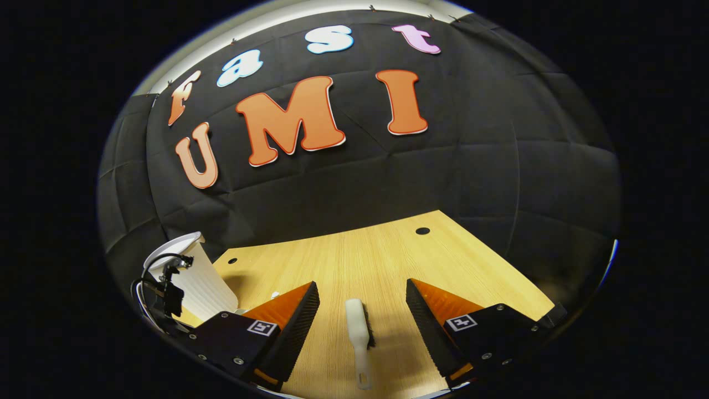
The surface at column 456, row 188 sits 26in from the camera.
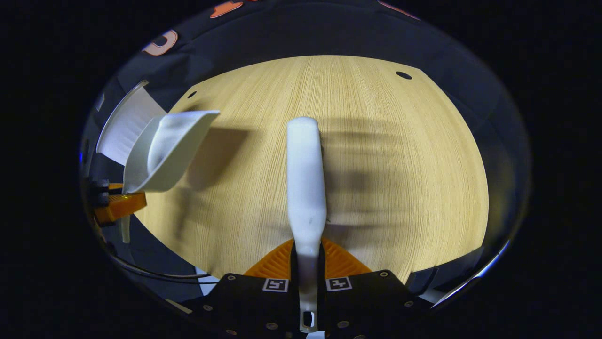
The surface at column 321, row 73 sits 10in from the camera.
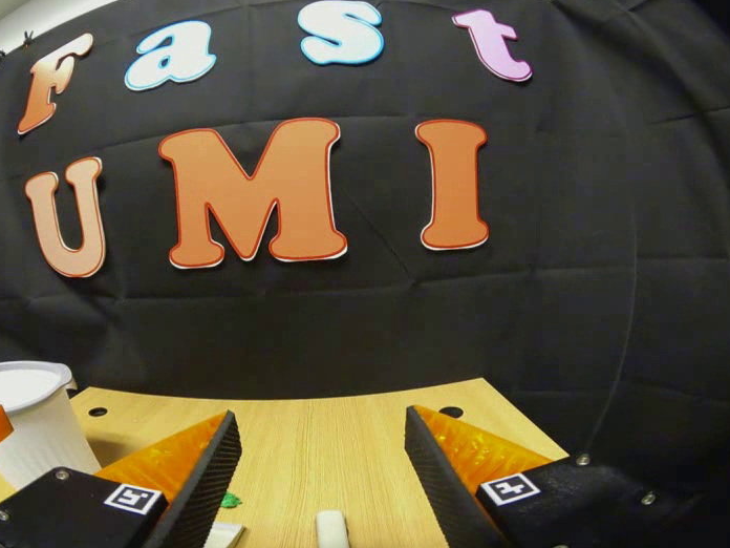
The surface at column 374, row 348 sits 27in from the camera.
